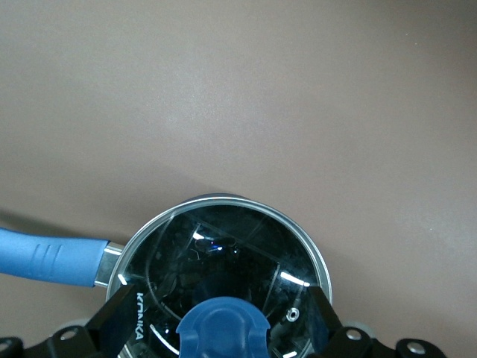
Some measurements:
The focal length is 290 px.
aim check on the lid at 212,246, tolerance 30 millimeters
Yes
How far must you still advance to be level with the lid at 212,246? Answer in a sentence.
In the pointing direction, the distance still to close between the jaws and the lid at 212,246 is 6.7 centimeters.
